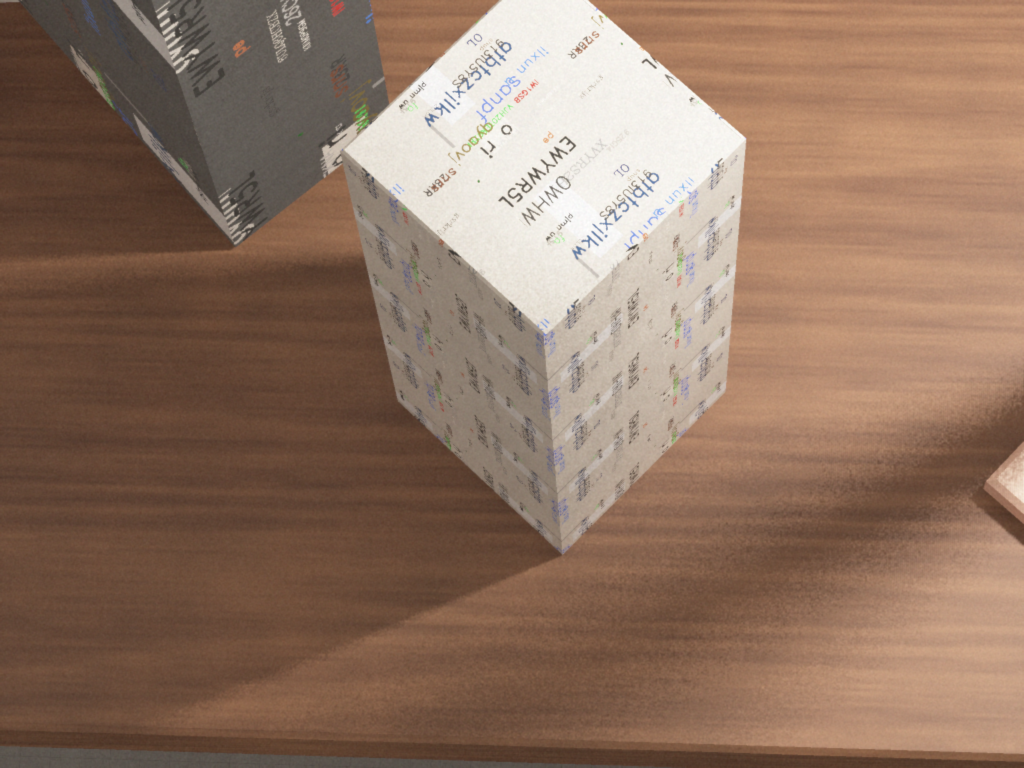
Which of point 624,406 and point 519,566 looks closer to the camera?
point 624,406

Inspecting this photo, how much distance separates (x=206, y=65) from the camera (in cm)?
89.6

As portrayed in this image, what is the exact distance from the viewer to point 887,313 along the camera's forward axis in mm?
1003

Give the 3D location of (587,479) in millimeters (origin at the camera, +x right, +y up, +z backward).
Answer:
(22, -28, -936)

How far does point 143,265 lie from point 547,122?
0.248m

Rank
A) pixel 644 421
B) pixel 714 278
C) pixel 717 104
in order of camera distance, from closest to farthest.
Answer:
pixel 714 278 < pixel 644 421 < pixel 717 104

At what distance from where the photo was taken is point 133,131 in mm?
1030

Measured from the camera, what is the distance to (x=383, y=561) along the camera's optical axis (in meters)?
0.984

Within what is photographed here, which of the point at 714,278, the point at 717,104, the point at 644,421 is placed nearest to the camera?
the point at 714,278

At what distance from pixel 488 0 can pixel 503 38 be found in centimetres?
23.2

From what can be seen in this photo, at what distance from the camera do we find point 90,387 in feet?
3.299

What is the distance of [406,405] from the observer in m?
0.994

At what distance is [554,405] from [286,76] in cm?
15.6

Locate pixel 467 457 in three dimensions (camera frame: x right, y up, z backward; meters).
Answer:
(-0.014, -0.022, -0.982)

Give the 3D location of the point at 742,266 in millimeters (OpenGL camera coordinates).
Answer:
(72, 37, -1010)

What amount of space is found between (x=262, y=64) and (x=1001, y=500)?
0.852 ft

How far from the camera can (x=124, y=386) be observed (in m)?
1.005

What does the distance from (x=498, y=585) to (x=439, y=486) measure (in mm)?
37

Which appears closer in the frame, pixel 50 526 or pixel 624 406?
pixel 624 406

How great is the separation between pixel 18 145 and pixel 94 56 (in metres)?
0.056

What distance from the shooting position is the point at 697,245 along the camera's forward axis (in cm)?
84.1

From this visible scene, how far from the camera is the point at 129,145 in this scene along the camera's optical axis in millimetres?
1031

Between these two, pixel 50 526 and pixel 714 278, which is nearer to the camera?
pixel 714 278
